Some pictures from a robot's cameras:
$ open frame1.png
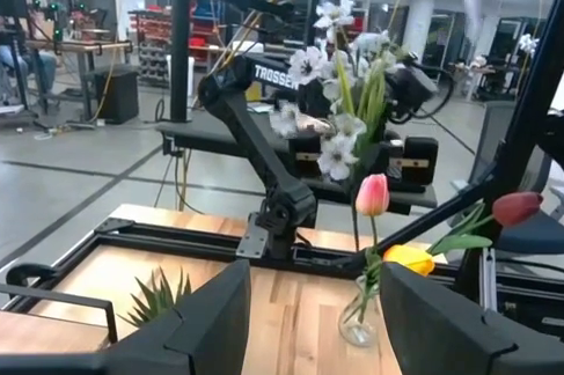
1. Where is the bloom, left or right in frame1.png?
right
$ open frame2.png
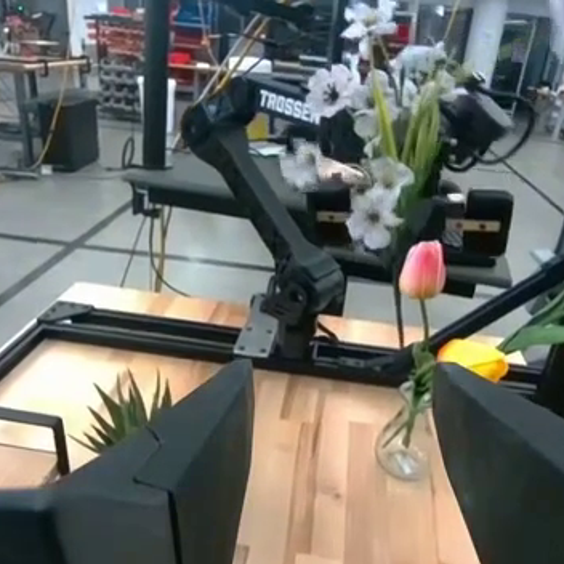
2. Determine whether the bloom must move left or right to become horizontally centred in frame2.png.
left
